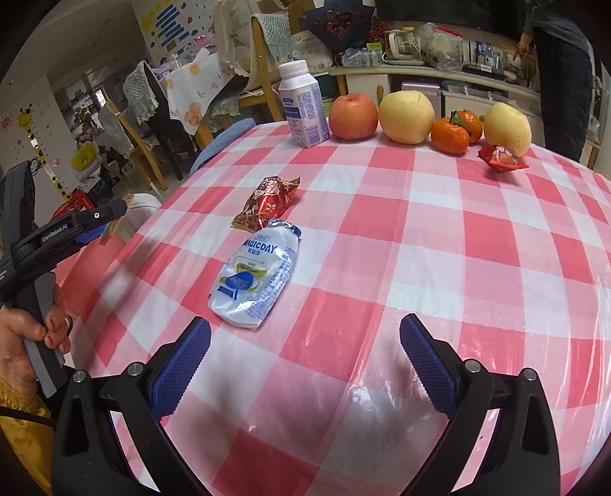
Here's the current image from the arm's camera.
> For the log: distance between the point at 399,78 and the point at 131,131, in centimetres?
About 175.2 cm
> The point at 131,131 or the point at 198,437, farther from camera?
The point at 131,131
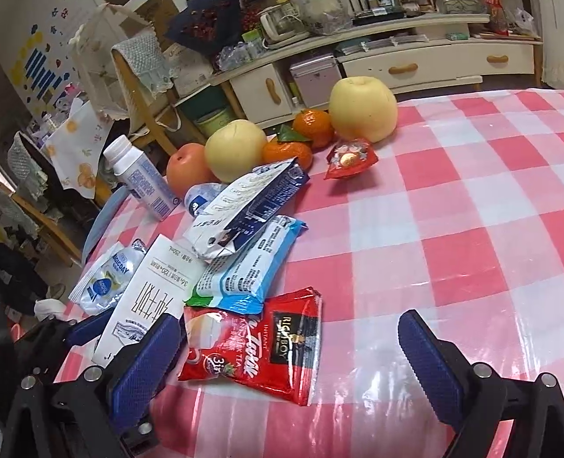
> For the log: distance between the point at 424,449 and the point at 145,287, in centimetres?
About 22.8 cm
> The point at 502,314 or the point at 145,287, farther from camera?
The point at 145,287
